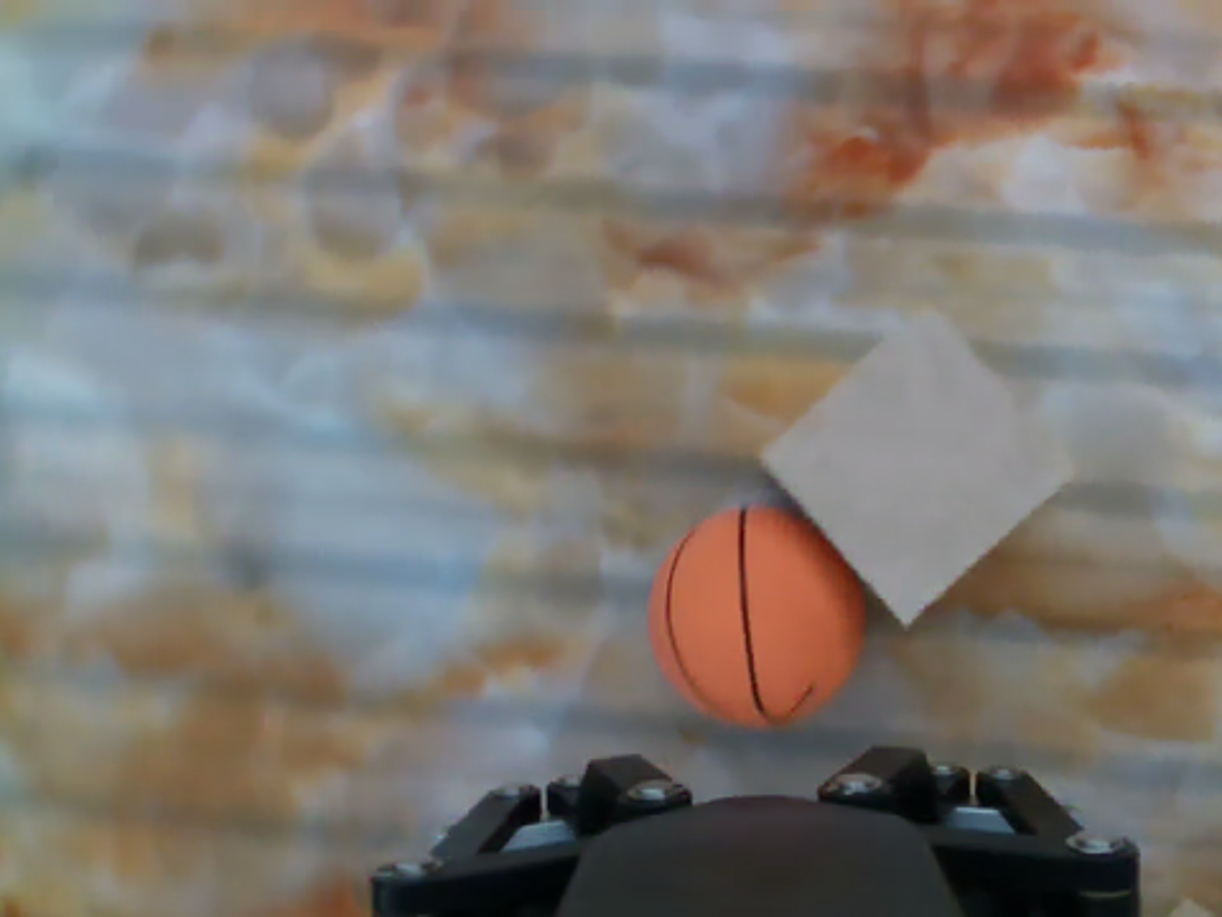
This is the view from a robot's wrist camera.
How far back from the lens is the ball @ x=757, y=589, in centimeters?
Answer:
About 30.1 cm
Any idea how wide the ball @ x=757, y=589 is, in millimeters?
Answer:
About 58 mm
